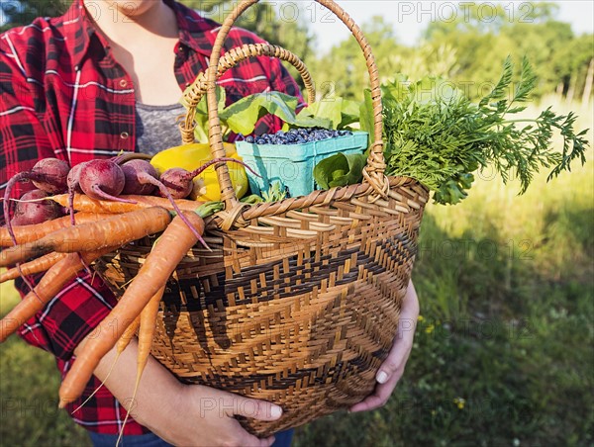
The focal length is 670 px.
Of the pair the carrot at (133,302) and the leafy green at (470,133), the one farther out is the leafy green.
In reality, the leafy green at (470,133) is 16 centimetres wide.
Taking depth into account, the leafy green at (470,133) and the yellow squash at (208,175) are 29 centimetres apart.
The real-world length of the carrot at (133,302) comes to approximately 21 centimetres.
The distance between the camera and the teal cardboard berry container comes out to 70 centimetres.
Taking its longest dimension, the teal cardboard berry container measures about 13 centimetres.
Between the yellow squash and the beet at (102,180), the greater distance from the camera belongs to the yellow squash.
